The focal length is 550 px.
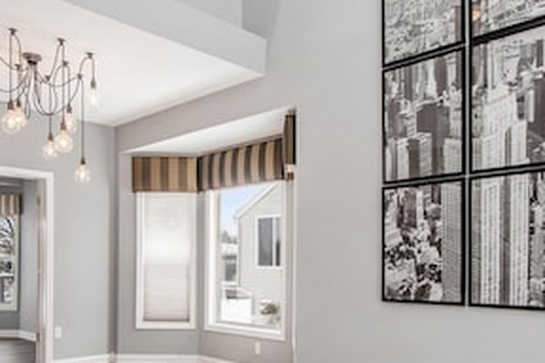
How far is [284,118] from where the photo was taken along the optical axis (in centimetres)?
525

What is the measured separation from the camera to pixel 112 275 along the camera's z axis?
6884mm

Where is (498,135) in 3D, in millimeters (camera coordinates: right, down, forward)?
(1438, -277, 3544)

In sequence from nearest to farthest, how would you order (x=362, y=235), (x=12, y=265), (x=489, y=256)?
(x=489, y=256) → (x=362, y=235) → (x=12, y=265)

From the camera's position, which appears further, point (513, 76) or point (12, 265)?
point (12, 265)

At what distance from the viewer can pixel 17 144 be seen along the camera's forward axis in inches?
249

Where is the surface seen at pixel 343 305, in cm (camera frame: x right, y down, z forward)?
(57, 100, 430)

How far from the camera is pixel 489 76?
12.0 ft

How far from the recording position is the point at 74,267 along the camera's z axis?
660 cm

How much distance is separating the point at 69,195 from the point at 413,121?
437 cm

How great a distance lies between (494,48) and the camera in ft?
12.0

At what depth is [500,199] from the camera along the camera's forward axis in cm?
346

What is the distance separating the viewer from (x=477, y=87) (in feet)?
12.1

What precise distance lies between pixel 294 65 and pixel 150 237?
3.18 m

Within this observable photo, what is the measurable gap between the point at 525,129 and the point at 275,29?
2.48 meters

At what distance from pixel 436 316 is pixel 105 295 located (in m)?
4.49

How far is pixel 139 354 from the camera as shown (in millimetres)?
6681

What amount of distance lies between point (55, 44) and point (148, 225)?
2982 mm

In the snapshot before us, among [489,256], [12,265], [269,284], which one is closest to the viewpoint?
[489,256]

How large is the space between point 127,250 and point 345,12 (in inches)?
156

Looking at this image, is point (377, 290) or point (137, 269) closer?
point (377, 290)

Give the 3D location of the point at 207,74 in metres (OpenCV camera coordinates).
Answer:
(-0.58, -0.93, 5.17)
